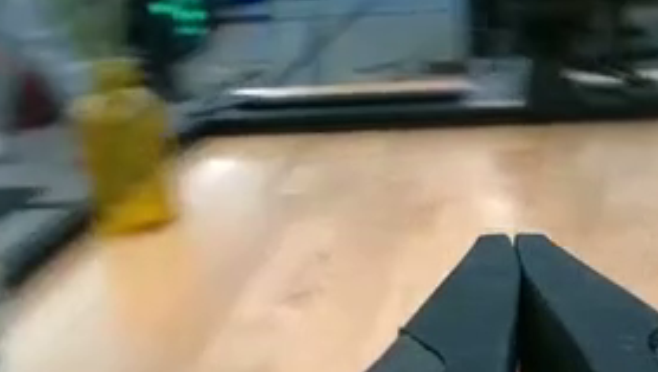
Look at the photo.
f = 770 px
| viewer distance to pixel 566,311 | 8 cm |
| point-to-point distance pixel 595,290–pixel 171,283 | 47 cm |
| pixel 595,290 depth | 8 cm |
| pixel 566,311 / pixel 72,219 distance | 58 cm |
| pixel 171,283 depth from viewpoint | 53 cm |
| camera depth of pixel 72,219 | 62 cm |
| distance from pixel 500,351 to pixel 628,233 | 47 cm |
| pixel 500,351 depth value | 7 cm |
